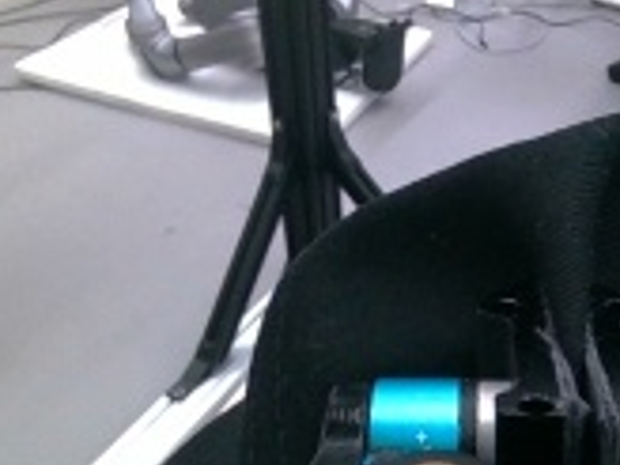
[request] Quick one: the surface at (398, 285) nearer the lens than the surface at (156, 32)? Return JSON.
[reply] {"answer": true}
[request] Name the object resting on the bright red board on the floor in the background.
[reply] the board is white, not red
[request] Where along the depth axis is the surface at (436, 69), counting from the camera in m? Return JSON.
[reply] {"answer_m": 2.29}
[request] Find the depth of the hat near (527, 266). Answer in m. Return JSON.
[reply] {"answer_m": 0.10}
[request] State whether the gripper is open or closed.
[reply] can't tell from this view
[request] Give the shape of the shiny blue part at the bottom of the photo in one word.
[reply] cylindrical
